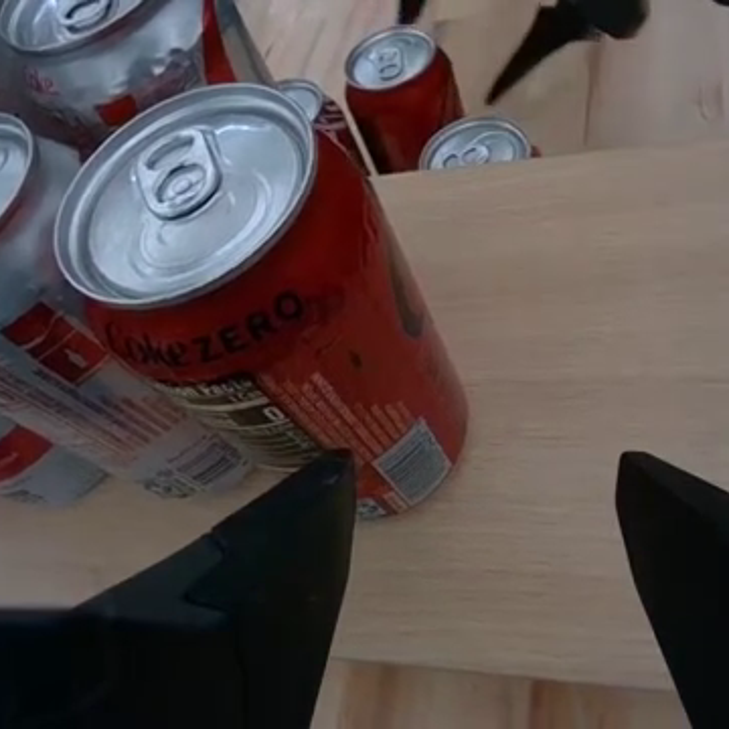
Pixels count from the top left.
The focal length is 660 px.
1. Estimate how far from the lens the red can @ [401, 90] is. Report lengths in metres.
Somewhere near 0.354 metres.
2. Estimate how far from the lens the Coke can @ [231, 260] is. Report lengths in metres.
Somewhere near 0.108 metres.
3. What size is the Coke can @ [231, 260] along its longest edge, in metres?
close to 0.122 metres
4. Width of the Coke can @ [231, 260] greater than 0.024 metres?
yep
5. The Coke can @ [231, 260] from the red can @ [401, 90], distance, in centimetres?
That's roughly 28.0 centimetres.
